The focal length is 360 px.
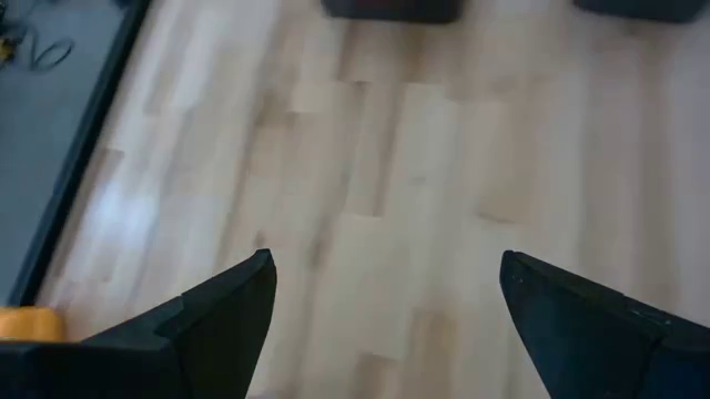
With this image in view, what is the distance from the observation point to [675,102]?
1.082 feet

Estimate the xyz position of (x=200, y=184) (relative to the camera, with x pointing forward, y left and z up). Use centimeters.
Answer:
(42.8, 18.8, 2.3)

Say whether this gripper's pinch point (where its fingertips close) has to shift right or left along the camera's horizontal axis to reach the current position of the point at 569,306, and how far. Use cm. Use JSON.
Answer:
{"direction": "right", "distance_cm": 3.5}

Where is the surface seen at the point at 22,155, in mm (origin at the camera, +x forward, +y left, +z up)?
(1868, 1762, 252)

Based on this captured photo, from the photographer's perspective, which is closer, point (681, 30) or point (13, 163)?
point (681, 30)

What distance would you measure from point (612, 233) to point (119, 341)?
366mm

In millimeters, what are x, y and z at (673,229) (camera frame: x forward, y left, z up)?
(302, -269, -22)

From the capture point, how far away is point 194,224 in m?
0.41

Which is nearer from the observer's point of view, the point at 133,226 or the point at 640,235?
the point at 640,235

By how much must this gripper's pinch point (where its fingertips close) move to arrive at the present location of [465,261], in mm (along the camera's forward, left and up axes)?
(226, -90, -35)

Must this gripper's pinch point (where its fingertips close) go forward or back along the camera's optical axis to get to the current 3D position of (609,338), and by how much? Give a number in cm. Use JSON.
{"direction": "back", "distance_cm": 4.4}

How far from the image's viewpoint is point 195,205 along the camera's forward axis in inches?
16.59

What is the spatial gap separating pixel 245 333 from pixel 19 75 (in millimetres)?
2829

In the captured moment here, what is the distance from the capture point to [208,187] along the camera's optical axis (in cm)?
42.4

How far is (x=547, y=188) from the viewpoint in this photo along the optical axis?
0.34 m

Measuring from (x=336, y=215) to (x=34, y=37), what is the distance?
272.0 cm

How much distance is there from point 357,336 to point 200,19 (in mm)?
476

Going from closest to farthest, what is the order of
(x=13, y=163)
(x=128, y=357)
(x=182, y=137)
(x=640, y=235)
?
(x=128, y=357) → (x=640, y=235) → (x=182, y=137) → (x=13, y=163)

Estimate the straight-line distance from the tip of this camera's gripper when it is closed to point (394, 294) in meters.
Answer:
0.24

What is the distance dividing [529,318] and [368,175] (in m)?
0.30

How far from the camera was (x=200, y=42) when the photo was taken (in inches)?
19.34

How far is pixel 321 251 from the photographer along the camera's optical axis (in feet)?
1.22

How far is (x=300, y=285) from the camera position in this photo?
0.37 m

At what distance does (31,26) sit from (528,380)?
3.02m

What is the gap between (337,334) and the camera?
13.58 inches

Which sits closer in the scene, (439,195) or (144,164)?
(439,195)

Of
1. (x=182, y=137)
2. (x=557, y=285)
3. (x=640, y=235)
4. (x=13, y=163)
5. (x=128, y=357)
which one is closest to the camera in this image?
(x=128, y=357)
